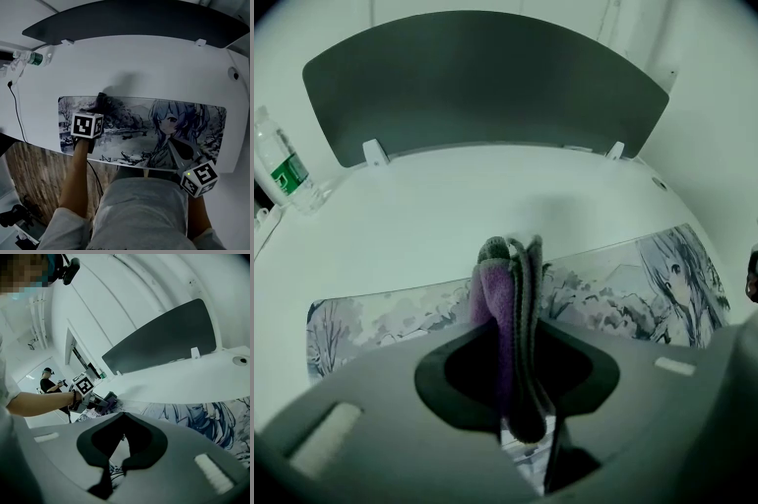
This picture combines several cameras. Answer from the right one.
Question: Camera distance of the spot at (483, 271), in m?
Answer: About 0.103 m.

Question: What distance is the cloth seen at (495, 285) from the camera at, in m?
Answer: About 0.098 m.

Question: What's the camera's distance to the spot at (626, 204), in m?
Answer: About 0.229 m.

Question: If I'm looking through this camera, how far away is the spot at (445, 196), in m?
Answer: About 0.194 m.

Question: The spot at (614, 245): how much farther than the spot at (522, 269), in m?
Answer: About 0.081 m.

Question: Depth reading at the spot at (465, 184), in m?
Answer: About 0.210 m.

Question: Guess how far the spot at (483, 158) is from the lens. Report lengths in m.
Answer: About 0.253 m.

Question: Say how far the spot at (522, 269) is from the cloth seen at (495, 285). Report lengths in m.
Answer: About 0.021 m.

